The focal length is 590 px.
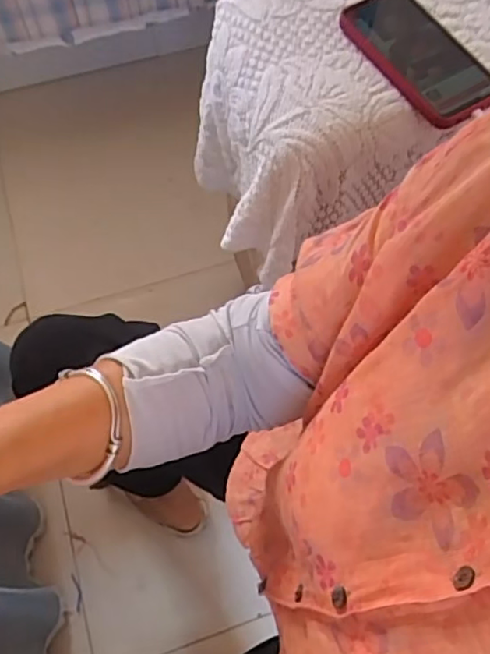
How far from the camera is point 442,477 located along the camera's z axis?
0.243m

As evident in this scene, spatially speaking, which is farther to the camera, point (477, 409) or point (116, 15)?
point (116, 15)

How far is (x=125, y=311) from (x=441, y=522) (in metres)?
0.958

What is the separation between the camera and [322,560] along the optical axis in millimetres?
285

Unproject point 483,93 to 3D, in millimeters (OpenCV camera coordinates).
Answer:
(222, -217, 547)

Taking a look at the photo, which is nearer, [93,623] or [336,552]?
[336,552]

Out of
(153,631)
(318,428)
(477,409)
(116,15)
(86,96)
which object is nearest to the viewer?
(477,409)

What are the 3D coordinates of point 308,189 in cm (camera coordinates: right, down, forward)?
(6.2, -13.3, 57.6)

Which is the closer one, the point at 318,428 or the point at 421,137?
the point at 318,428

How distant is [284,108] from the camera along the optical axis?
1.880 ft

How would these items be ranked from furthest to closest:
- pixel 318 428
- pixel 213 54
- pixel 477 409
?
pixel 213 54 > pixel 318 428 > pixel 477 409

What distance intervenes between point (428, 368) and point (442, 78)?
0.410 meters

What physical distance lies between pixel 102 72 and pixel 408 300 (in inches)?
52.08

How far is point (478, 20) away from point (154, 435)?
0.536 m

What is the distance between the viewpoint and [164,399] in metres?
0.348

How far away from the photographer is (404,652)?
234 mm

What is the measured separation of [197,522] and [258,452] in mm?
432

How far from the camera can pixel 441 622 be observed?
22.4 cm

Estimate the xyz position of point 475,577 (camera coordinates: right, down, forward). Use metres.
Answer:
(0.085, 0.092, 0.213)

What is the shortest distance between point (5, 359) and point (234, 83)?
0.539m

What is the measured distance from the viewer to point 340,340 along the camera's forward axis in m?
0.295

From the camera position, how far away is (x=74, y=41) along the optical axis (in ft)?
3.594

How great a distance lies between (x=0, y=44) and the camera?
1.033 m
